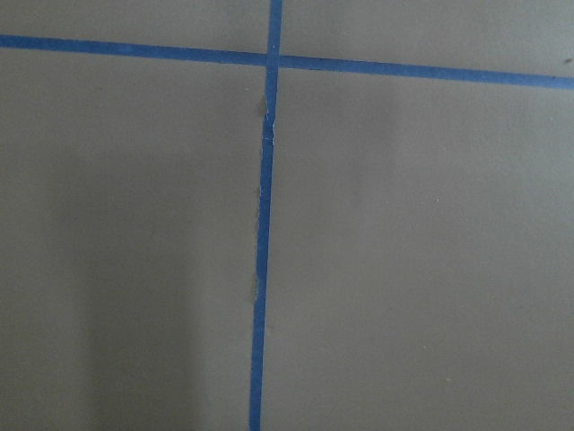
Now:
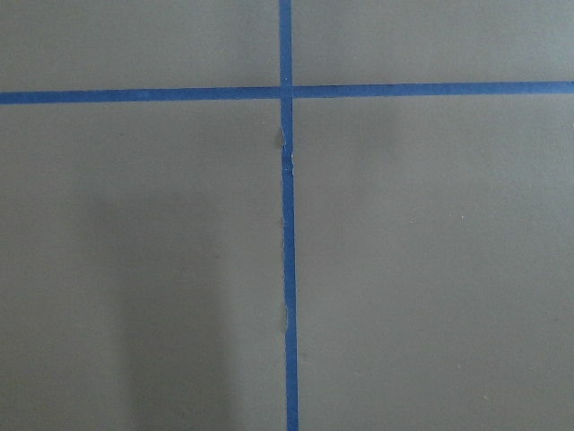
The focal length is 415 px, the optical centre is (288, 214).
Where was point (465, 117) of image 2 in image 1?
[447, 101]
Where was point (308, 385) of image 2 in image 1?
[272, 358]
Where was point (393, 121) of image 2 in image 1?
[377, 100]
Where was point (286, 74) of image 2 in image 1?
[274, 43]
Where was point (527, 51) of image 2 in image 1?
[512, 43]
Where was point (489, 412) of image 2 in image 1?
[449, 395]
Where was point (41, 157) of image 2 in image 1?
[13, 105]
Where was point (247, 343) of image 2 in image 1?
[214, 312]
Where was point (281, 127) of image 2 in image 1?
[265, 96]
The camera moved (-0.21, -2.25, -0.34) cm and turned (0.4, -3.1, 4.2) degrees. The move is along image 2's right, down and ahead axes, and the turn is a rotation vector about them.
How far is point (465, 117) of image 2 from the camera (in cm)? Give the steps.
Match in image 1: (447, 101)
Lens distortion: small
Without the rotation = (447, 101) rotated by (-0.4, 3.1, -4.2) degrees = (464, 89)
Parallax in y = 89 − 117 = -28 px
Pixels from centre = 89 − 214 = -125 px
Depth = (focal length × move down − pixels from centre × move ahead) ÷ parallax = (415 × (-2.25) − (-125) × (-0.34)) ÷ (-28) = (-933.75 − 42.5) ÷ (-28) = -976.25 ÷ (-28) = 34.9 cm
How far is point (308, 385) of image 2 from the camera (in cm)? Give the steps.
Match in image 1: (272, 358)
Lens distortion: small
Without the rotation = (272, 358) rotated by (-0.4, 3.1, -4.2) degrees = (305, 361)
Parallax in y = 361 − 385 = -24 px
Pixels from centre = 361 − 214 = 147 px
Depth = (focal length × move down − pixels from centre × move ahead) ÷ parallax = (415 × (-2.25) − 147 × (-0.34)) ÷ (-24) = (-933.75 − (-49.98)) ÷ (-24) = -883.77 ÷ (-24) = 36.8 cm
